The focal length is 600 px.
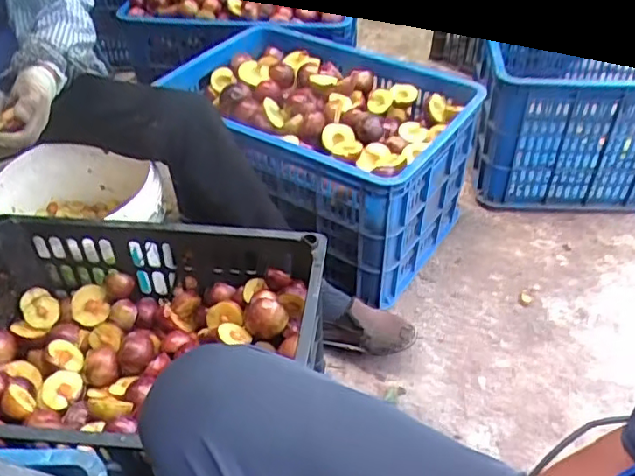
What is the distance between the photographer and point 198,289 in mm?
957

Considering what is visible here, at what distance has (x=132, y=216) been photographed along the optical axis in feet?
3.362

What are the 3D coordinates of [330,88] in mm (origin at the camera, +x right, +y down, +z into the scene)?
(24, -280, 1118)

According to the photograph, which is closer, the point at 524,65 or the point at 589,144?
the point at 589,144

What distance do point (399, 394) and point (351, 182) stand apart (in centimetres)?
35.2

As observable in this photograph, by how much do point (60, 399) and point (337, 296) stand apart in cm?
46.2

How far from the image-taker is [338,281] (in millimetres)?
1083

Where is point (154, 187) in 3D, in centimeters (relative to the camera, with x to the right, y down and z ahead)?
(-26.9, -8.3, 98.3)

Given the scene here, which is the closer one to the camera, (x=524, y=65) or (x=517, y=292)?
(x=517, y=292)

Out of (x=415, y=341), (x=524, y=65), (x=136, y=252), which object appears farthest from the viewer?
(x=524, y=65)

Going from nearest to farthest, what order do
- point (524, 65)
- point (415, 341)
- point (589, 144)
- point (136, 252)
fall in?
point (136, 252), point (415, 341), point (589, 144), point (524, 65)

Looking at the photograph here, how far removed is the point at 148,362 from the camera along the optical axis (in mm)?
863

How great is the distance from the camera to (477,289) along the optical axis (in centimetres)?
113.1

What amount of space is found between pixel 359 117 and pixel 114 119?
16.84 inches

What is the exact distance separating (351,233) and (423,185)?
0.146 m

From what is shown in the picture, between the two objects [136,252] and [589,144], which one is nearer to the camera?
[136,252]

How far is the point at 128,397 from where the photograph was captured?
2.560 ft

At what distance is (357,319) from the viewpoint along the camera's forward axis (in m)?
1.010

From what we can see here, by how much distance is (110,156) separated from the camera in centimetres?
107.2

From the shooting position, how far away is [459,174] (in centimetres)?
115.1

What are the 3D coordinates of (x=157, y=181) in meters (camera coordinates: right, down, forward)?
(-0.267, -0.094, 0.990)

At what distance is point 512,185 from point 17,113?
3.011 feet

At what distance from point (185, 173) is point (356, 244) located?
33.1 centimetres
